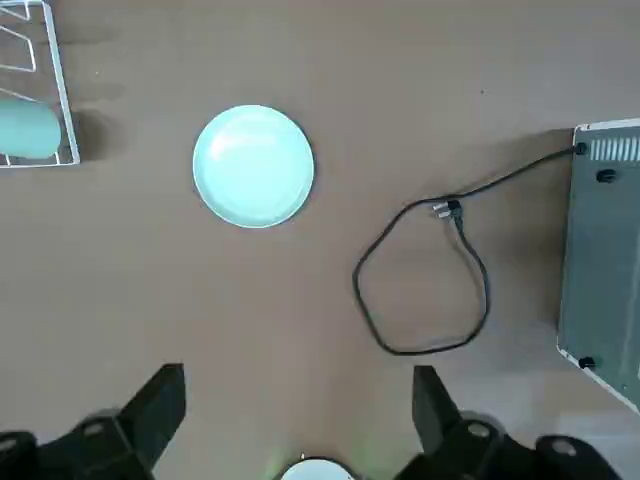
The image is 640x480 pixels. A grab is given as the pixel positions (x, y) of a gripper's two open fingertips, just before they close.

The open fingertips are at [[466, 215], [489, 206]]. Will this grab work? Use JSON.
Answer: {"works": false, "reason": "misses"}

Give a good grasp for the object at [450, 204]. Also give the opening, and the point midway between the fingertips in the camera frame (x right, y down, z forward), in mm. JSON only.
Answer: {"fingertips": [[443, 219], [466, 209]], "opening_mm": 40, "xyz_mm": [214, -50, 621]}

